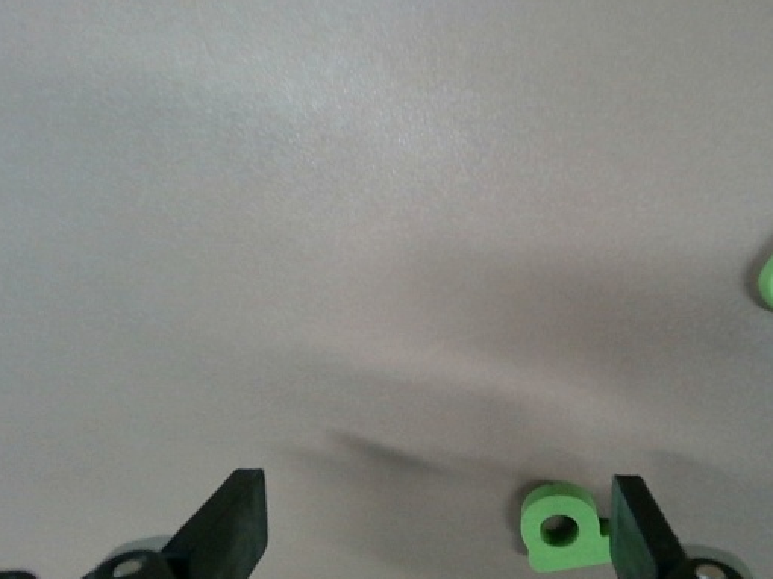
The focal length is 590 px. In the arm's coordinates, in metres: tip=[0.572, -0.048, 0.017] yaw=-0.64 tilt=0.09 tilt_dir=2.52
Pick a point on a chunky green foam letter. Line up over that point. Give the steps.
Chunky green foam letter: at (563, 529)
Where the gripper would land: (450, 470)
Error right in the image ≈ 0.036 m
Error up in the image ≈ -0.020 m
Image right, in the arm's axes = (cos(yaw), sin(yaw)) = (cos(-0.64), sin(-0.64)) = (0.802, -0.597)
Image up, in the arm's axes = (-sin(yaw), cos(yaw)) = (0.597, 0.802)
Move = error right × image right + error up × image up = 0.036 × (0.802, -0.597) + (-0.020) × (0.597, 0.802) = (0.017, -0.038) m
Goal = tip + move = (0.572, -0.048) + (0.017, -0.038) = (0.589, -0.086) m
Distance to move = √(0.017² + (-0.038)²) = 0.042 m
Lined up before moving (within 0.02 m)? 0.042 ≥ 0.02, so no
